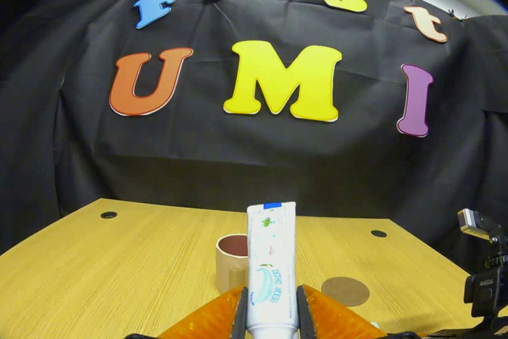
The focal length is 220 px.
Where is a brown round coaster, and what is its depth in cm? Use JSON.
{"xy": [345, 290], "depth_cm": 34.6}
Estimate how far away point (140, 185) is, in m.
0.618
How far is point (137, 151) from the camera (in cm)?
57.6
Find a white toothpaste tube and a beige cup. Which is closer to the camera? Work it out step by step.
White toothpaste tube: pixel (271, 270), depth ≈ 13.8 cm
Beige cup: pixel (232, 262), depth ≈ 27.7 cm
Comparison: 13.8 < 27.7
Answer: white toothpaste tube
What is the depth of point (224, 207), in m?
0.667
